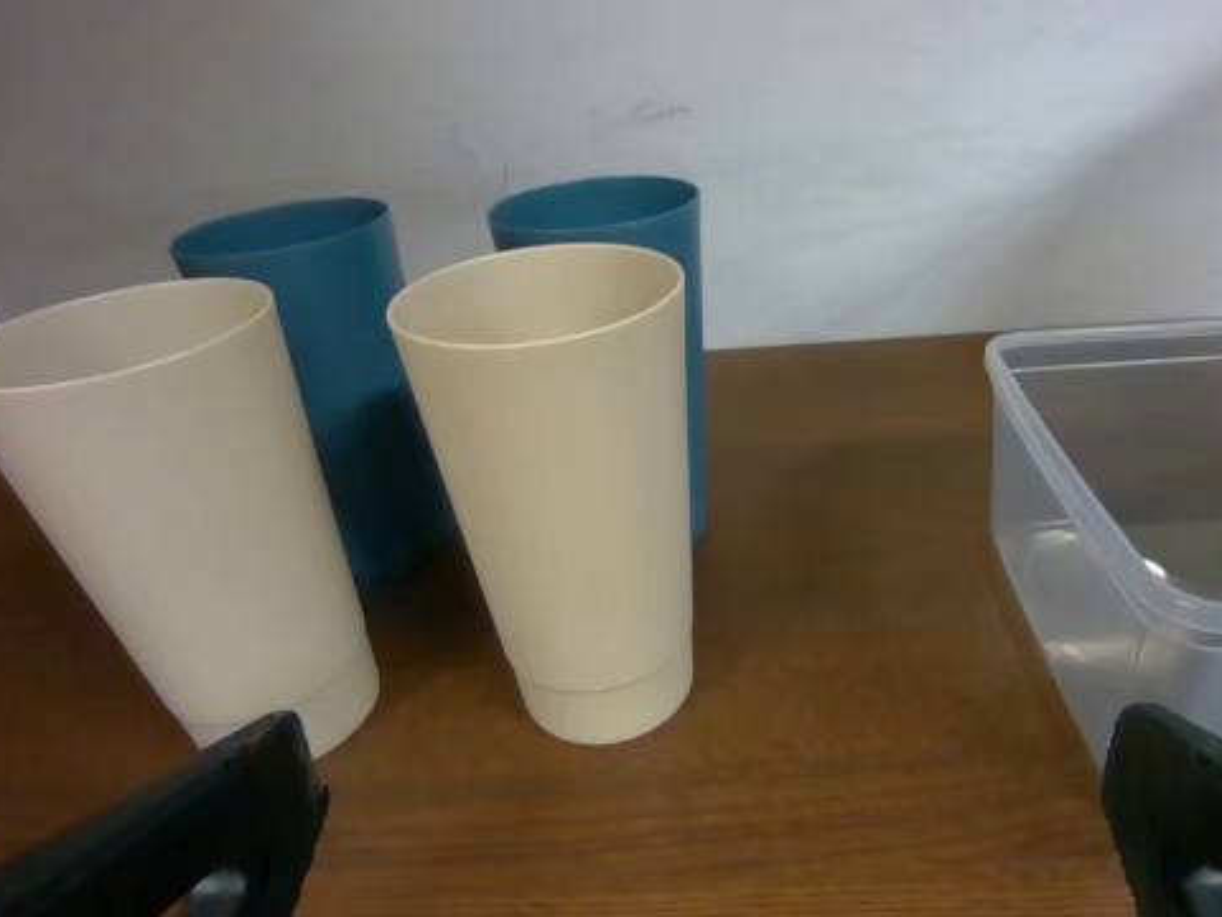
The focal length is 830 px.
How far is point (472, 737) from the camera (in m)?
0.318
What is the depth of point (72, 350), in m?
0.271
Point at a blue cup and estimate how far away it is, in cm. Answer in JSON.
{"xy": [314, 245], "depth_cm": 32.4}
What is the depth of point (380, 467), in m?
0.380
